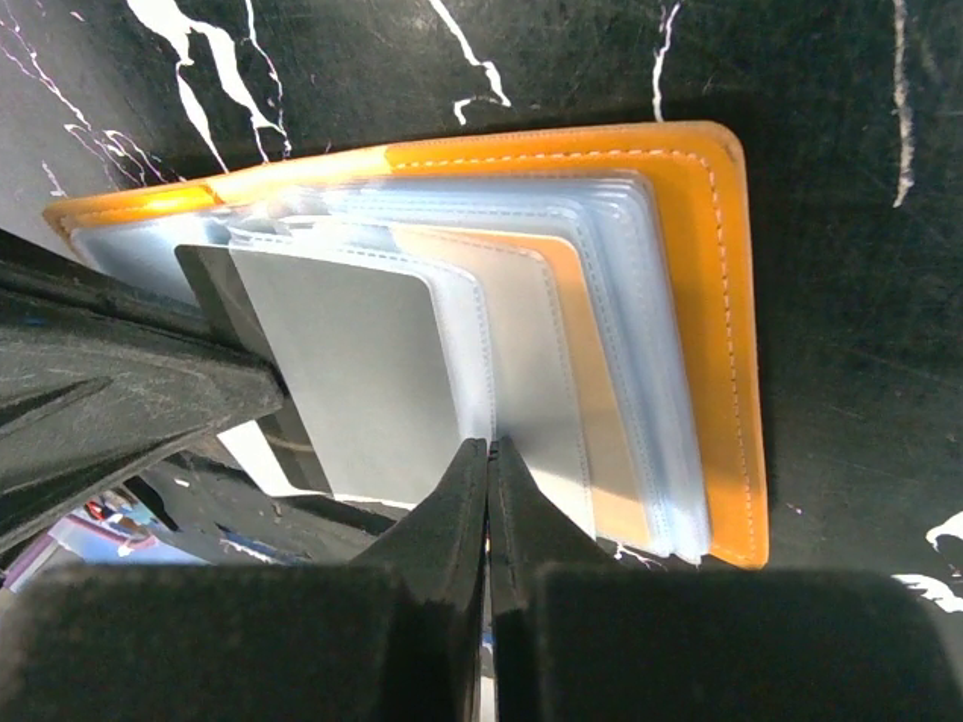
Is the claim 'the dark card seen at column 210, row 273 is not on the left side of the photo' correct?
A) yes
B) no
B
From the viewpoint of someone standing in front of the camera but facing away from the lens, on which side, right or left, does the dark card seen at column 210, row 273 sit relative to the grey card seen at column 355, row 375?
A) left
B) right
A
